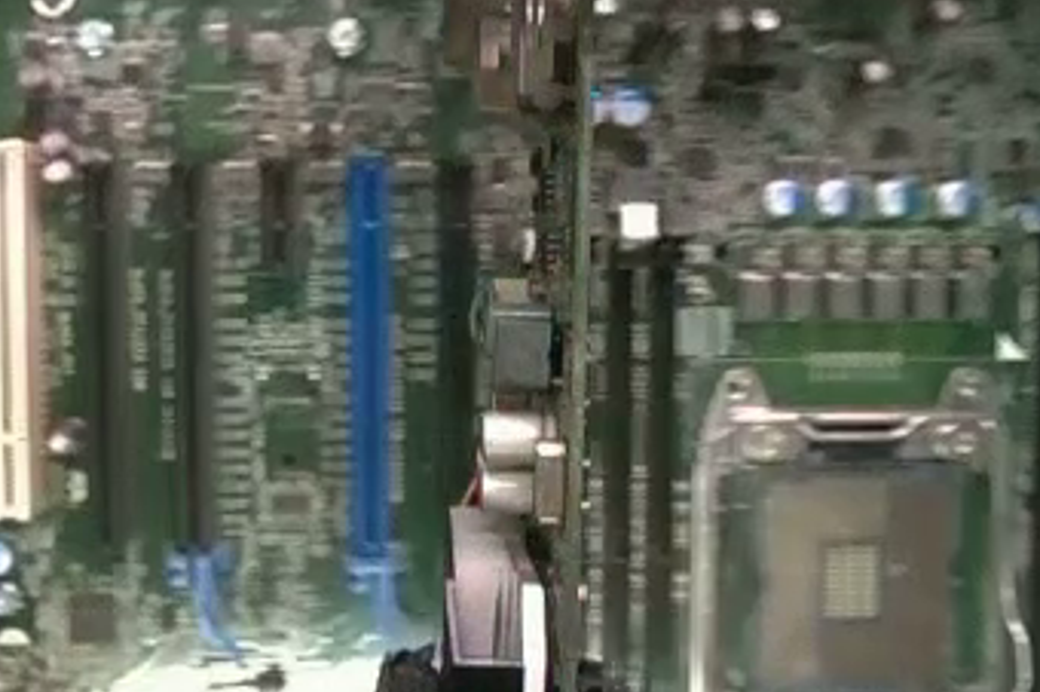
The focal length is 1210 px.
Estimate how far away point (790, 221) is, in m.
0.28
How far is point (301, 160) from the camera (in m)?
0.28
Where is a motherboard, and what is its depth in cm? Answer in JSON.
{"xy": [261, 414], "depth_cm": 28.5}
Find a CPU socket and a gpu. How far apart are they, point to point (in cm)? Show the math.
CPU socket: at (861, 564), depth: about 28.9 cm
Gpu: at (494, 659), depth: about 13.0 cm
Offset in the image plane: about 9.8 cm
Depth offset = 28.9 - 13.0 = 15.9 cm
Total distance = sqrt(offset in the image plane^2 + depth offset^2) = sqrt(9.8^2 + 15.9^2) = 18.7 cm
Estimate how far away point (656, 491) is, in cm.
28.8
